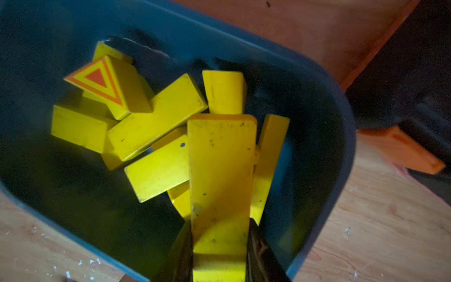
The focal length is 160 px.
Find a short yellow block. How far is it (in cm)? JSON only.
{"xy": [179, 101], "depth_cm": 12.9}
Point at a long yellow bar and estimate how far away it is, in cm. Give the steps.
Pixel: (157, 172)
Opposite edges: (154, 151), (172, 187)
Apparent size = √((172 − 154)² + (187 − 151)²) = 40 px
Actual size ≈ 3.0 cm
Distance from the camera = focal length × actual size / apparent size = 160 × 3.0 / 40 = 12.0 cm
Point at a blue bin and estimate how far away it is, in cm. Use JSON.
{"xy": [58, 181], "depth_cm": 14.4}
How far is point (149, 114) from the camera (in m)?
0.134
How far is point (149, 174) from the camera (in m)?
0.125
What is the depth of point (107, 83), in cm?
10.8
